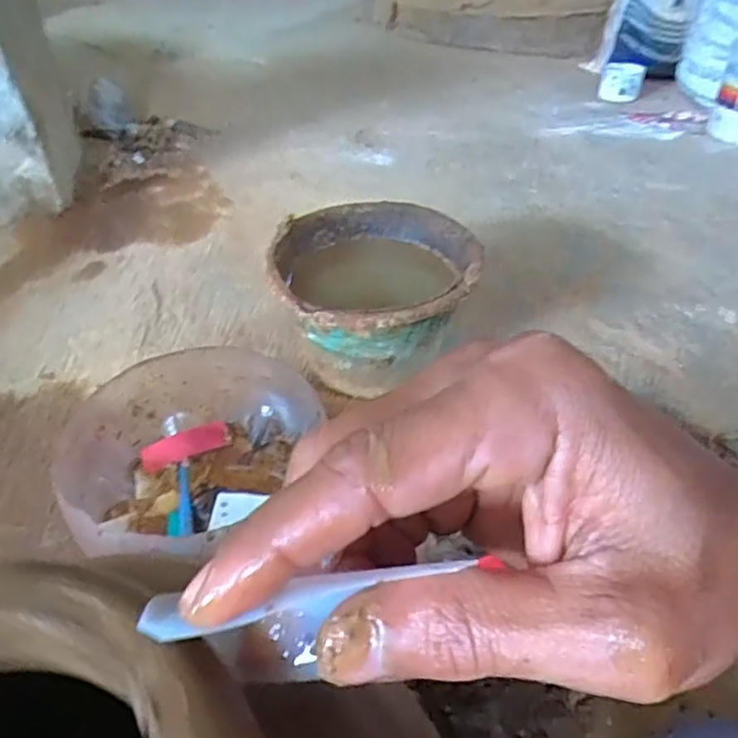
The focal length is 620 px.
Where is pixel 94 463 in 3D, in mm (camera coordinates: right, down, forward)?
(-279, 96, 635)

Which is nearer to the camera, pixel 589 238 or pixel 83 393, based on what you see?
pixel 83 393

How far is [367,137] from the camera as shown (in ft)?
4.942

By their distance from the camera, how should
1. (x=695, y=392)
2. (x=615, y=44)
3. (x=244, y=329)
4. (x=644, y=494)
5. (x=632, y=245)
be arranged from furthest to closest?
(x=615, y=44) > (x=632, y=245) > (x=244, y=329) > (x=695, y=392) > (x=644, y=494)

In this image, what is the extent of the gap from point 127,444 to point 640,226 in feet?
2.959

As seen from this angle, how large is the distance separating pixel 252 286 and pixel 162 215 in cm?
37.0

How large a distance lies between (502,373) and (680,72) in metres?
1.663

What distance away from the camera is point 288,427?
2.239 ft

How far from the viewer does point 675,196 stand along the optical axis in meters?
1.149

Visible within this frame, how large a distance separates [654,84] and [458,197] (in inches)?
28.90

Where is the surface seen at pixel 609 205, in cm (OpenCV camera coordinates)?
(45.0, -30.6, 116.4)

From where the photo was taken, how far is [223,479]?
658 millimetres

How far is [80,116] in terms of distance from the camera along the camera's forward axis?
1385 mm

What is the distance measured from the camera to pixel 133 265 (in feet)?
3.305

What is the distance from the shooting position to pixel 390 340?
0.679m

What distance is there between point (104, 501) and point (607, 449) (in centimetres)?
59.6

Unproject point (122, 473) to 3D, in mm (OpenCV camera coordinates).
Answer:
(-259, 109, 655)

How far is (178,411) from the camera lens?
2.273 feet

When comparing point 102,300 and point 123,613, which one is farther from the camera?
point 102,300

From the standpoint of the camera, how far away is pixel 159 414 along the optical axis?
686 mm

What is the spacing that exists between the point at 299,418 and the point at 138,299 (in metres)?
0.418

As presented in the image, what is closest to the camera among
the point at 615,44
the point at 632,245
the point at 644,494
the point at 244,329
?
the point at 644,494
